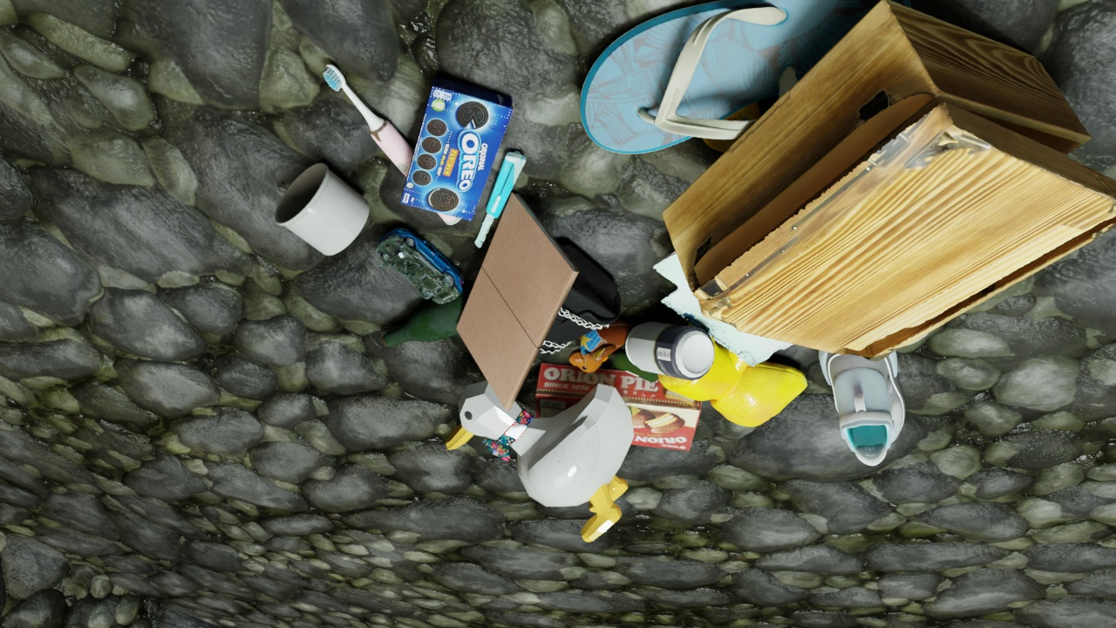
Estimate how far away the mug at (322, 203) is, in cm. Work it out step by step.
Endpoints: (289, 185), (354, 240)
Physical span ≈ 9.7 cm
Span in the image = sqrt((354 - 289)^2 + (240 - 185)^2) = 85 px
Focal length ≈ 800 px
Depth = focal length * physical span / span in the image = 800 * 9.7 / 85 = 91.3 cm
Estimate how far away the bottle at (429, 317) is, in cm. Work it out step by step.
Endpoints: (383, 336), (458, 320)
Physical span ≈ 10.3 cm
Span in the image = sqrt((458 - 383)^2 + (336 - 320)^2) = 77 px
Depth = focal length * physical span / span in the image = 800 * 10.3 / 77 = 107.0 cm
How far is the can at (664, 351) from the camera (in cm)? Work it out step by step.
Endpoints: (625, 343), (714, 358)
Physical span ≈ 11.3 cm
Span in the image = sqrt((714 - 625)^2 + (358 - 343)^2) = 90 px
Depth = focal length * physical span / span in the image = 800 * 11.3 / 90 = 100.4 cm
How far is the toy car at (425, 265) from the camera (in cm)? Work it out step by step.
Endpoints: (386, 233), (458, 298)
Physical span ≈ 12.0 cm
Span in the image = sqrt((458 - 386)^2 + (298 - 233)^2) = 97 px
Depth = focal length * physical span / span in the image = 800 * 12.0 / 97 = 99.0 cm
